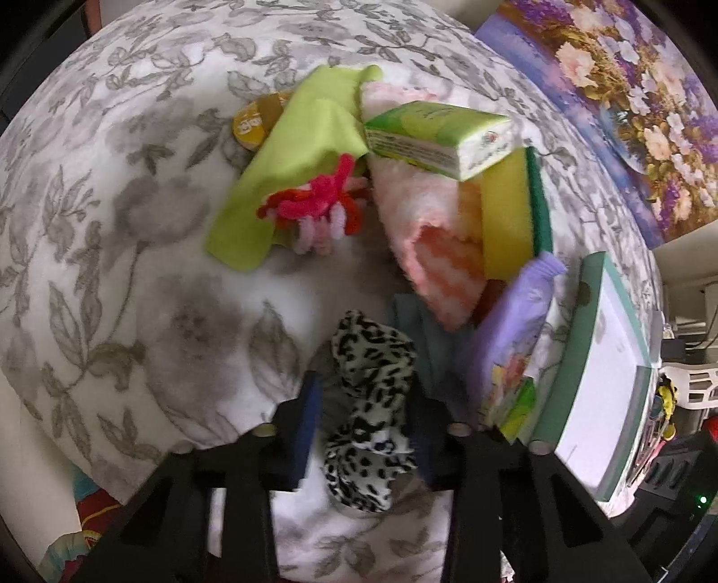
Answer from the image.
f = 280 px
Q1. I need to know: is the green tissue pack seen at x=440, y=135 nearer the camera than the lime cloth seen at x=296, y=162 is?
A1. yes

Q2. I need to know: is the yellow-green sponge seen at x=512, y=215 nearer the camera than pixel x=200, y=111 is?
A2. yes

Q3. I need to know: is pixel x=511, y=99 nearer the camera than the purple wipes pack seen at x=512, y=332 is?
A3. no

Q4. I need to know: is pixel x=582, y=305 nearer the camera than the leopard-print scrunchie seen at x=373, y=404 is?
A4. no

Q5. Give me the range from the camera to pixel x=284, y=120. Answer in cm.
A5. around 11 cm

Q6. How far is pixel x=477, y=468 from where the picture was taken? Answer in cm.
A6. around 6 cm

